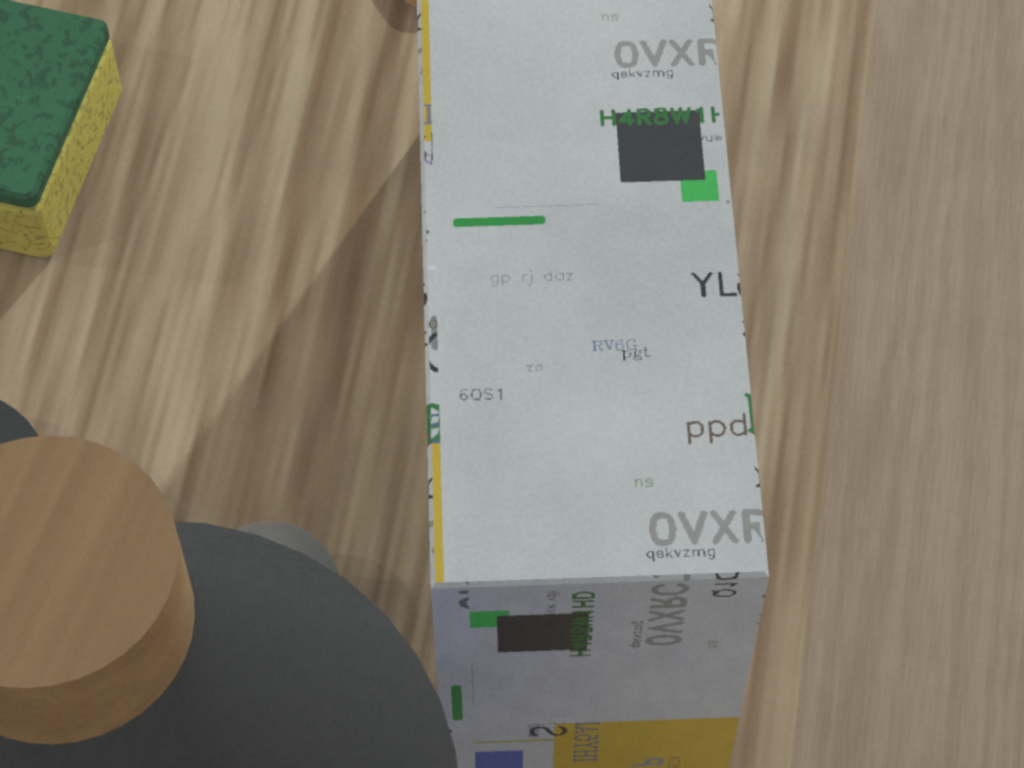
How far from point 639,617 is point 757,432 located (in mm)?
176

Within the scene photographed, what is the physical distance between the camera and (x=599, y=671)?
47.9 centimetres

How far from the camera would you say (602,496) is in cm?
45.1

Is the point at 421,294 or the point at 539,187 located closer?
the point at 539,187

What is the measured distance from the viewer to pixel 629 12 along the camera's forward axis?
0.507 metres

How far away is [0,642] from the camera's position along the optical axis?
0.850 ft

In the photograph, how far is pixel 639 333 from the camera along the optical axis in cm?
46.9

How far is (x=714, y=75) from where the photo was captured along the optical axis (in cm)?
49.9

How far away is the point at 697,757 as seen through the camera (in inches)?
20.51

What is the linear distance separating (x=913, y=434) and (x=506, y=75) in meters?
1.035

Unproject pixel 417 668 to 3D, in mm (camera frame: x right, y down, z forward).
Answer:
(-13, 39, 340)

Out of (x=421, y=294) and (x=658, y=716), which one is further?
(x=421, y=294)

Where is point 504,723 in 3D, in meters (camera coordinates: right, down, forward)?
(-0.002, 0.069, 0.500)

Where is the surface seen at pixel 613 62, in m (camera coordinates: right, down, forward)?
(0.021, -0.065, 0.501)

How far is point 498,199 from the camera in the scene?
48.4 cm

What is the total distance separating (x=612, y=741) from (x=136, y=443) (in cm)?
17.3

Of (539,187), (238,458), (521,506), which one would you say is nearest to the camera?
(521,506)

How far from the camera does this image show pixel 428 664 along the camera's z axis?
594 millimetres

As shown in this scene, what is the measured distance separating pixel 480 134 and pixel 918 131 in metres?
1.159

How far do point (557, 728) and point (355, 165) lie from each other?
0.215 m

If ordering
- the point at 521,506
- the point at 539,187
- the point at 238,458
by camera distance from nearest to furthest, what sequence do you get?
the point at 521,506 → the point at 539,187 → the point at 238,458

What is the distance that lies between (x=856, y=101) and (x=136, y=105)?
0.651 feet
